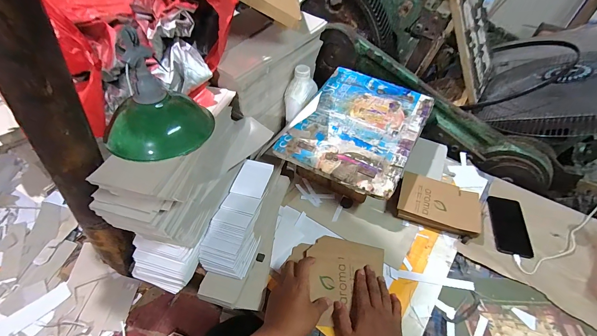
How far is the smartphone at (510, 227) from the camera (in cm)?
71.1
